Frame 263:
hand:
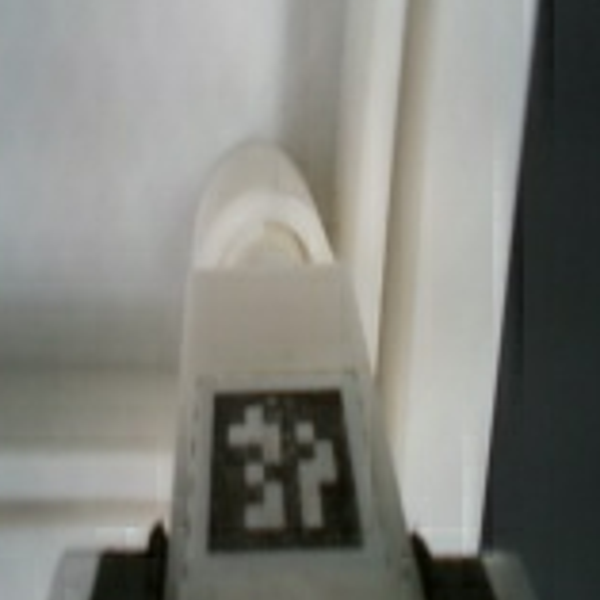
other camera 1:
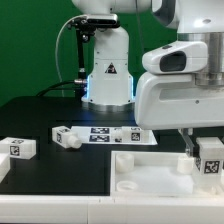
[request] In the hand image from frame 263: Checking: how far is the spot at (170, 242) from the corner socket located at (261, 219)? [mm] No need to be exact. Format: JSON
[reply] {"value_mm": 38}
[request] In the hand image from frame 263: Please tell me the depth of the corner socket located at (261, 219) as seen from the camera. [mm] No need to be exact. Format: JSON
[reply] {"value_mm": 127}
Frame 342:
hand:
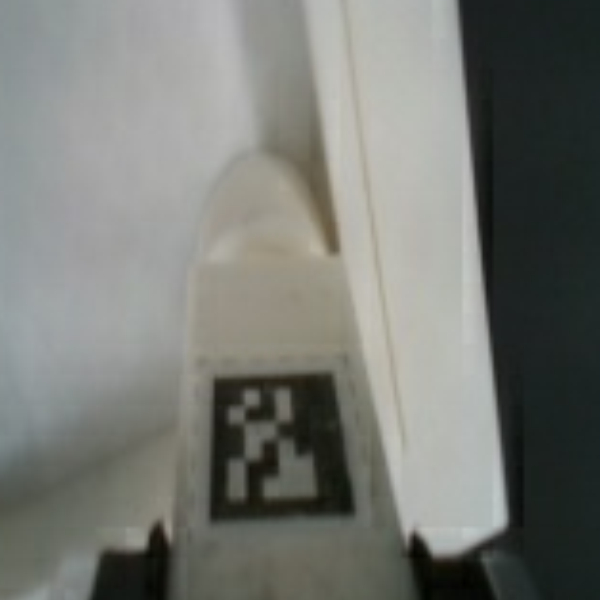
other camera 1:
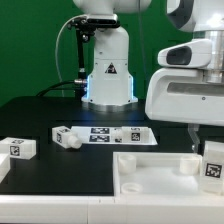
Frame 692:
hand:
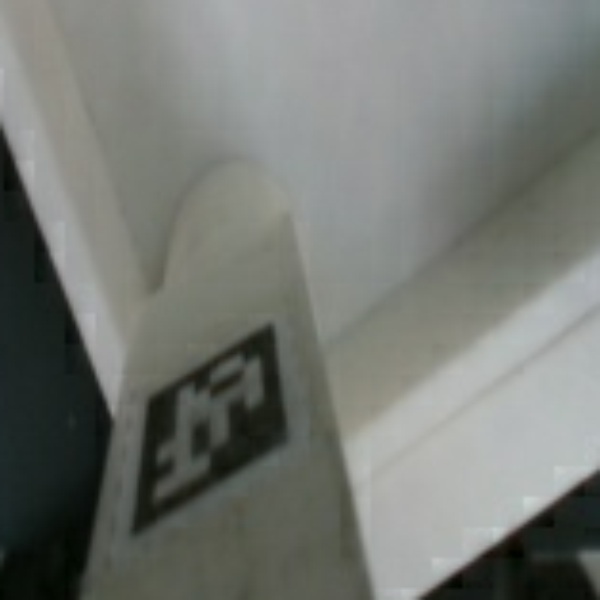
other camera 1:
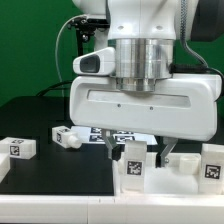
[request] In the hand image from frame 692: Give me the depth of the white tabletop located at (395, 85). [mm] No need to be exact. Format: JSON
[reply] {"value_mm": 141}
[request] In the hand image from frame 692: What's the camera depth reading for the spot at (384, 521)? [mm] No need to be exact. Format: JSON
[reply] {"value_mm": 136}
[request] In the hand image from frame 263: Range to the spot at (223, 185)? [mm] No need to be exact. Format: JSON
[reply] {"value_mm": 141}
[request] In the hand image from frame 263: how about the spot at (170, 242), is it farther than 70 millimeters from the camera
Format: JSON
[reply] {"value": true}
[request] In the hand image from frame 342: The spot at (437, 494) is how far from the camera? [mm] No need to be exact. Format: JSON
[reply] {"value_mm": 147}
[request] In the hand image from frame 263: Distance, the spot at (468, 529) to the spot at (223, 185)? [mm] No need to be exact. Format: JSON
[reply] {"value_mm": 77}
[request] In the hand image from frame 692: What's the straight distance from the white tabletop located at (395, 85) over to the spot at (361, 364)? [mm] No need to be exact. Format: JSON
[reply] {"value_mm": 37}
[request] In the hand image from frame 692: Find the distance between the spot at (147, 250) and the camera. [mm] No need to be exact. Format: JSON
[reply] {"value_mm": 144}
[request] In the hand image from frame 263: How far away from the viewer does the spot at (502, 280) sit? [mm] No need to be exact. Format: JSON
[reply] {"value_mm": 142}
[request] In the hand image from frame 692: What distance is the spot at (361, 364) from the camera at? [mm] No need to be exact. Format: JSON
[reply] {"value_mm": 144}
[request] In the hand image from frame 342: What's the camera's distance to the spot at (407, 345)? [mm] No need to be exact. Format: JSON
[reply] {"value_mm": 138}
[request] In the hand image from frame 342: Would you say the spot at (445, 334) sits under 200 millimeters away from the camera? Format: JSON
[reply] {"value": true}
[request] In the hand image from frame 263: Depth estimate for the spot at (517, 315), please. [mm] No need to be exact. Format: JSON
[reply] {"value_mm": 175}
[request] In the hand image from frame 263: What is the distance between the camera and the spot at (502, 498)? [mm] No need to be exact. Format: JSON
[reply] {"value_mm": 186}
